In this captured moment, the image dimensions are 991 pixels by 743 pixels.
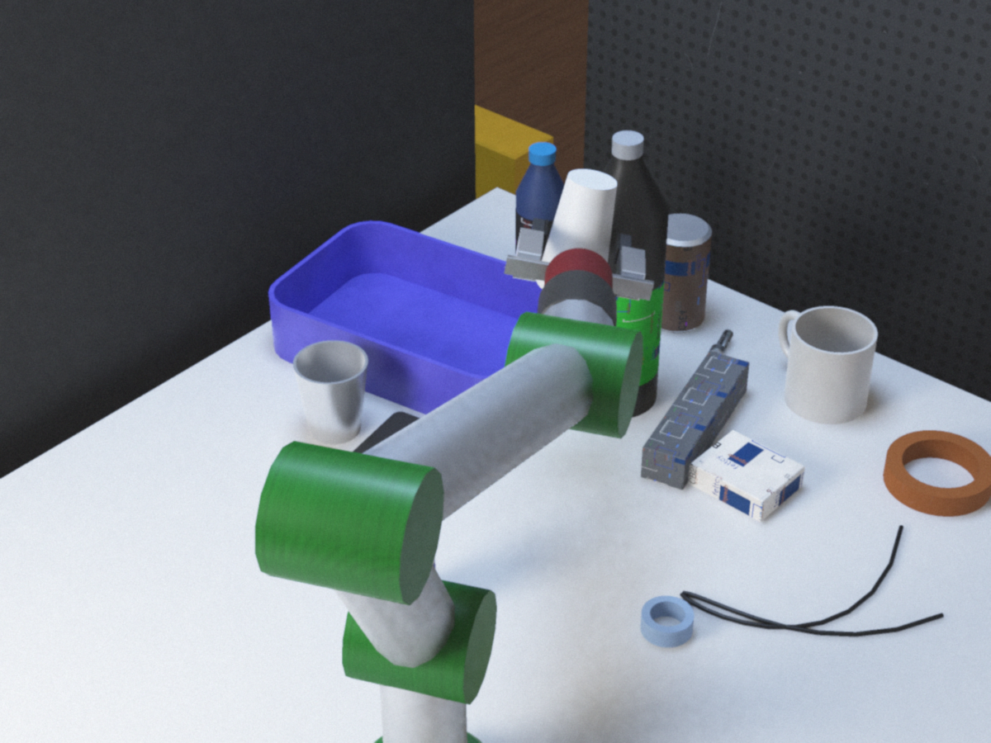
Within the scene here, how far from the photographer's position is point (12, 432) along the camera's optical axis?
179.7 cm

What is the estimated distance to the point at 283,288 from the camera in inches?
75.44

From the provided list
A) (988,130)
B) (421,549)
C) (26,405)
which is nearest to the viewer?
(421,549)

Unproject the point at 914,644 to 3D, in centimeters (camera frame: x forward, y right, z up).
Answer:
(155.5, 37.7, -24.6)

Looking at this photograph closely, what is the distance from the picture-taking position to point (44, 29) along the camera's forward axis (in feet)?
5.34

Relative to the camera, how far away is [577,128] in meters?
4.31

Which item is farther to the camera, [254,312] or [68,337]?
[254,312]

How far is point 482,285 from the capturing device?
1969 mm

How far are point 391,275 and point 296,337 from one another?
0.20m

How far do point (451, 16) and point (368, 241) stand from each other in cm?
29.9

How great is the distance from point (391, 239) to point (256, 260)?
15.7cm

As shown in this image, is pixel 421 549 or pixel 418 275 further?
pixel 418 275

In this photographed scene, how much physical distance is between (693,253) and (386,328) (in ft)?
1.16

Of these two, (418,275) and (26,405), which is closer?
(26,405)

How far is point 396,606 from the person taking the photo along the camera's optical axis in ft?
3.74

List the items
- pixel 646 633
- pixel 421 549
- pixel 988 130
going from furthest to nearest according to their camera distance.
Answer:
pixel 988 130 → pixel 646 633 → pixel 421 549

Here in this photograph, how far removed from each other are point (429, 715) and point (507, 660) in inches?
9.59

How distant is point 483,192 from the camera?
3.15m

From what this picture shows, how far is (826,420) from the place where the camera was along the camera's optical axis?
181.1 cm

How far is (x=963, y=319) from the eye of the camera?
2062 mm

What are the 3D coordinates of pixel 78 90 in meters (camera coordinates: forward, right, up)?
(1.686, -0.408, 0.275)

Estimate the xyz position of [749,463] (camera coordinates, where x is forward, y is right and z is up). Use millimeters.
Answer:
(1719, 253, -92)

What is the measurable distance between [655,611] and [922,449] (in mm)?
371
